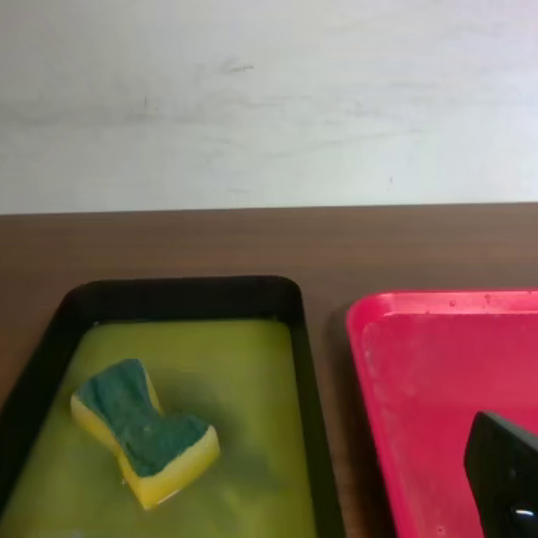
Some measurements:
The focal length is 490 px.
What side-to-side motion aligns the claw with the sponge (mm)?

Left by 36 millimetres.

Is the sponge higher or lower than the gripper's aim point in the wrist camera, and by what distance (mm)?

Down by 130 millimetres.

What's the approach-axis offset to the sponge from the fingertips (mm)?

123 millimetres.

